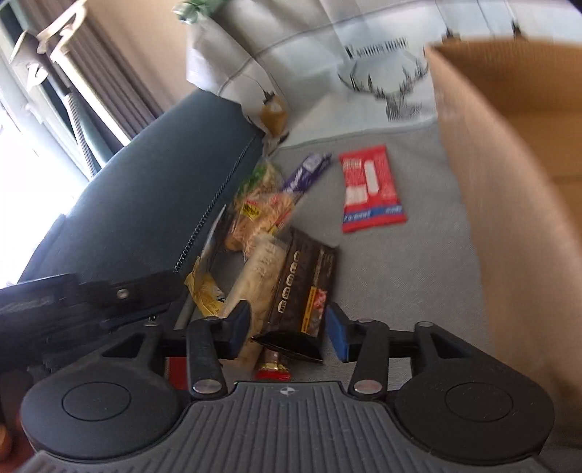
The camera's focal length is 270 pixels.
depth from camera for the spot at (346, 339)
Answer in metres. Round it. 0.09 metres
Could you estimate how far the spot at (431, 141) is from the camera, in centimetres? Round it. 29 centimetres
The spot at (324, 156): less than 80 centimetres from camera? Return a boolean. True
